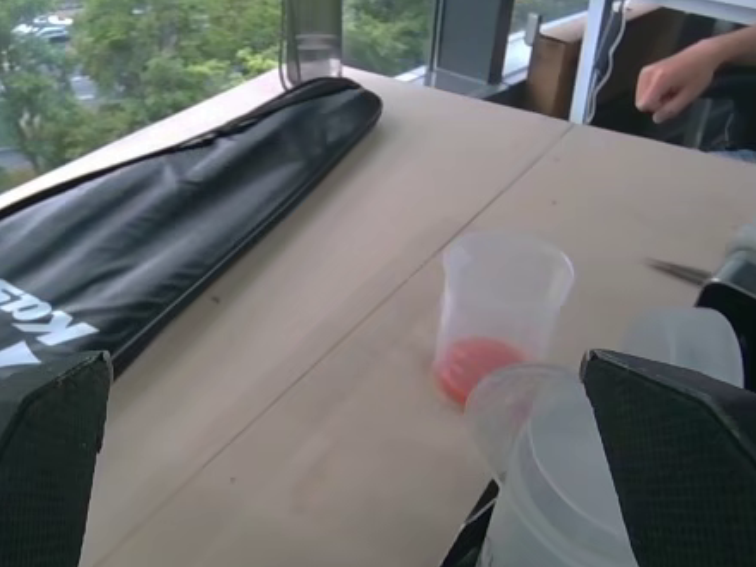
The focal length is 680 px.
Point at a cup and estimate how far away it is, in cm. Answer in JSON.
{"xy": [509, 311], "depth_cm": 38.6}
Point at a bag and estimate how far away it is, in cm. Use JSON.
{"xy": [91, 263], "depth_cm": 47.6}
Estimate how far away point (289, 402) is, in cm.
41.9
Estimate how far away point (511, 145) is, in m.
0.692
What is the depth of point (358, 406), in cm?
41.5
